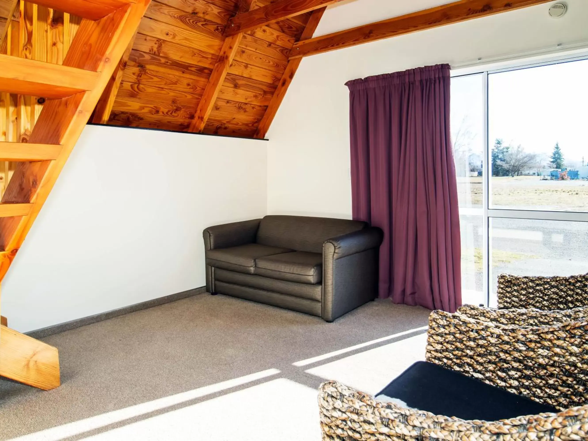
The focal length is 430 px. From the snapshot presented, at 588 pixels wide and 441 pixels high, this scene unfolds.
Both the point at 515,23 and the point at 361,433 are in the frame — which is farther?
the point at 515,23

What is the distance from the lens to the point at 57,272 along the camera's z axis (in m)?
3.37

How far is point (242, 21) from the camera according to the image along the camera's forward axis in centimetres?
388

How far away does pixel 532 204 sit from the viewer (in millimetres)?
3614

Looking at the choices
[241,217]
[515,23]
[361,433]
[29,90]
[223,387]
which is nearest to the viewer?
[361,433]

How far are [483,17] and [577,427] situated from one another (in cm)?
356

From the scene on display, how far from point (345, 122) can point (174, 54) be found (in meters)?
1.79

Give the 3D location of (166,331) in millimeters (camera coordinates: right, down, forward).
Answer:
(-1004, 877, 3383)

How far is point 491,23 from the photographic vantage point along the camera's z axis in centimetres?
355

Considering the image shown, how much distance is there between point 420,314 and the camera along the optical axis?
3.77m

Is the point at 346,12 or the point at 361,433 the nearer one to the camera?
the point at 361,433

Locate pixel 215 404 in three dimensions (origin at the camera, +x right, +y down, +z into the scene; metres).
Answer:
(-0.42, 0.99, 2.31)

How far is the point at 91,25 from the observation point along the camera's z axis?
146cm

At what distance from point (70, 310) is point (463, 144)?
3.63 metres

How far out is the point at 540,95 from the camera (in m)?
3.58

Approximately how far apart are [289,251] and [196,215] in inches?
41.1

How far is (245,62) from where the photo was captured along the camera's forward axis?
4.38 metres

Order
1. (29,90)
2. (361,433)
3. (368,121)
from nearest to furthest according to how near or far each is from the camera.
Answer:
(361,433)
(29,90)
(368,121)

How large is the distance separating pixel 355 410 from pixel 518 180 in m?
3.22

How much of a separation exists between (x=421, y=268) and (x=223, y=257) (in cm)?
185

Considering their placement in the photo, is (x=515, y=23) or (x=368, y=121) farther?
(x=368, y=121)

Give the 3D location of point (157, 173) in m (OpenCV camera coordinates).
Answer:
(-1.29, -0.45, 4.06)

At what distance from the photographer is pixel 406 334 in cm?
331
